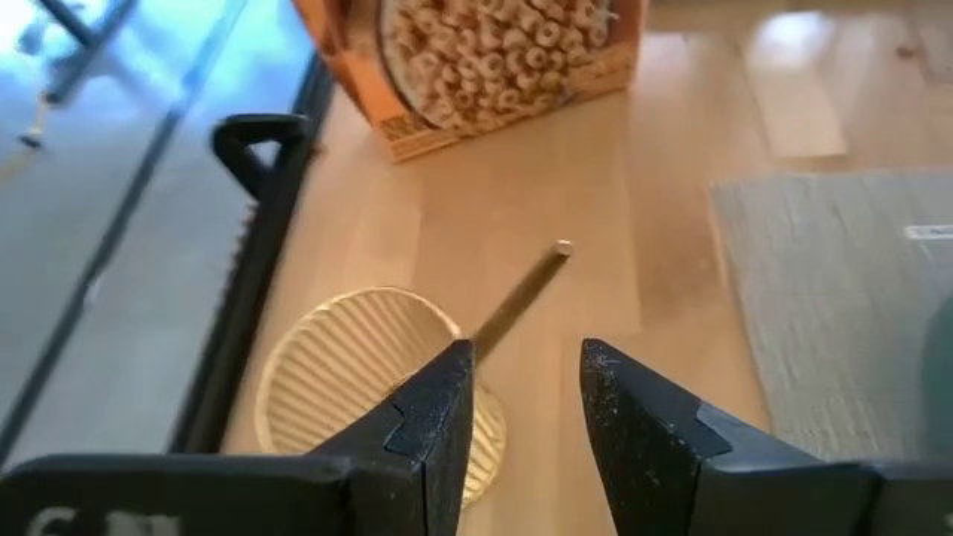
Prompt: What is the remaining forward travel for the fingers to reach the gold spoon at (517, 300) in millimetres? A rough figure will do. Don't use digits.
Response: One hundred seventy millimetres.

